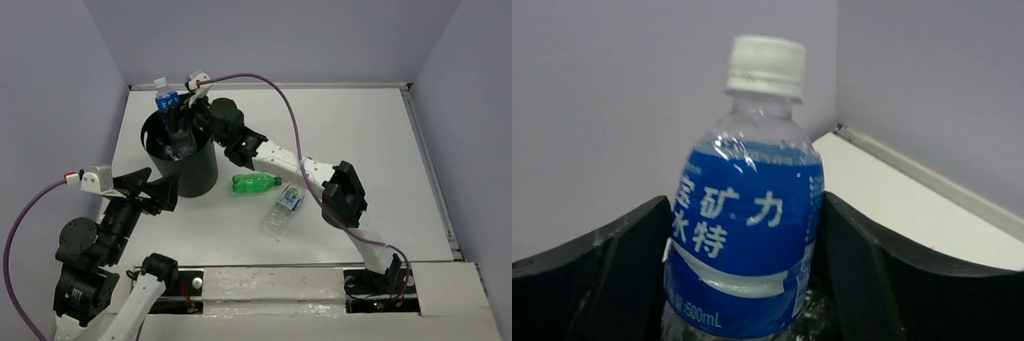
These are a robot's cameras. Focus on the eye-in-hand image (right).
> What's the depth to the blue label near [742, 241] in cm?
11.6 cm
